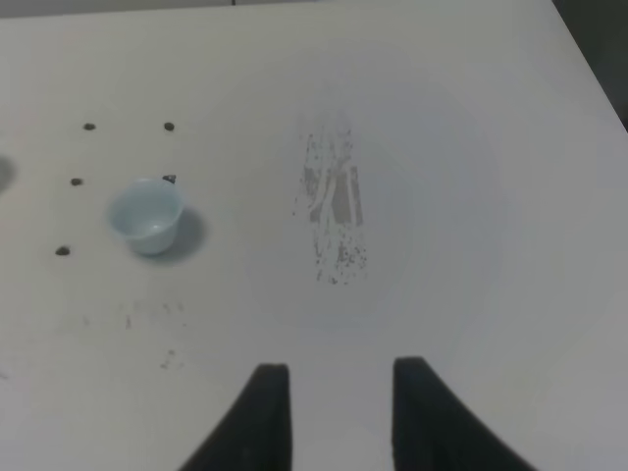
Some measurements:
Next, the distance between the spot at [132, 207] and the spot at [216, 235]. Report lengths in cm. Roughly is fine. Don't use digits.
Seven centimetres
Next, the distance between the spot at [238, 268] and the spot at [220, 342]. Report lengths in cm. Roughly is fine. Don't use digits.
Six centimetres
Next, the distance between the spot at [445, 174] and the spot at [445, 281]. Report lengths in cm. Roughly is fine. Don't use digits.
Eleven centimetres
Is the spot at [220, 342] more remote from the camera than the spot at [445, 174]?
No
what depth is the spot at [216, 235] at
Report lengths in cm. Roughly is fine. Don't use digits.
Forty-six centimetres
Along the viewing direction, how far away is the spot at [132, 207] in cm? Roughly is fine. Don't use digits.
Forty-four centimetres
